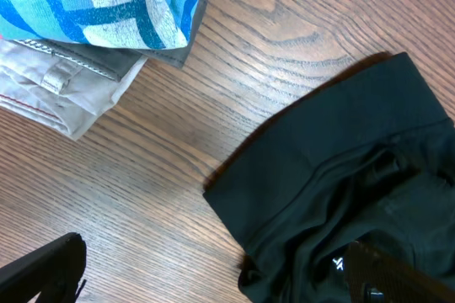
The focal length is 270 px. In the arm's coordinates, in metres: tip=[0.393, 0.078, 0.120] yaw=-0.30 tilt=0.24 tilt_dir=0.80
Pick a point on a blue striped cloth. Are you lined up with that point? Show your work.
Blue striped cloth: pixel (108, 23)
Going straight down, the gripper lands at: (197, 157)
Gap right in the picture: about -0.041 m
Gap up in the picture: about 0.081 m
Picture right, in the arm's axes = (cos(yaw), sin(yaw)) = (cos(-0.30), sin(-0.30)) = (0.955, -0.296)
Picture up, in the arm's axes = (-sin(yaw), cos(yaw)) = (0.296, 0.955)
Move = gap right * picture right + gap up * picture up = -0.041 * (0.955, -0.296) + 0.081 * (0.296, 0.955) = (-0.015, 0.089) m
Goal = tip + move = (0.393, 0.078) + (-0.015, 0.089) = (0.378, 0.167) m
Distance to move = sqrt((-0.015)^2 + 0.089^2) = 0.090 m
Lined up (within 0.02 m)? 0.090 >= 0.02, so no
